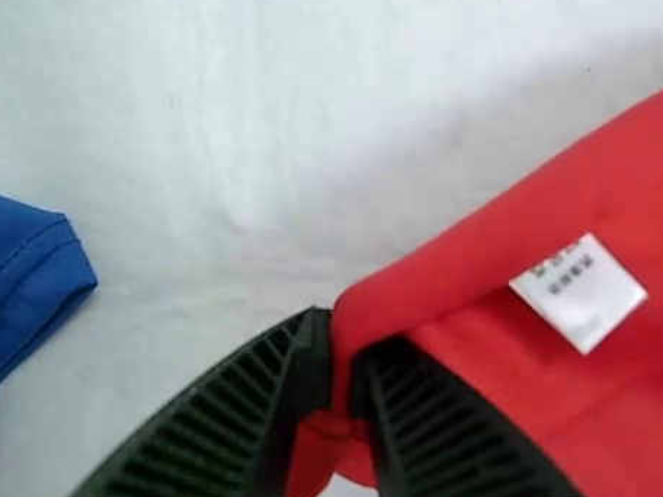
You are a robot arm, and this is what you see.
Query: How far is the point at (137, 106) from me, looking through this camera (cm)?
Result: 16.0 centimeters
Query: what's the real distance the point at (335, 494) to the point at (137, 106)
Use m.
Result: 0.103 meters
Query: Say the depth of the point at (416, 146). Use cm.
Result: 14.6 centimeters
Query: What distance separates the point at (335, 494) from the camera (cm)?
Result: 15.3 centimeters
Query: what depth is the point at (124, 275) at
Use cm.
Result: 16.3 centimeters
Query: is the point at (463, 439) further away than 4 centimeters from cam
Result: Yes
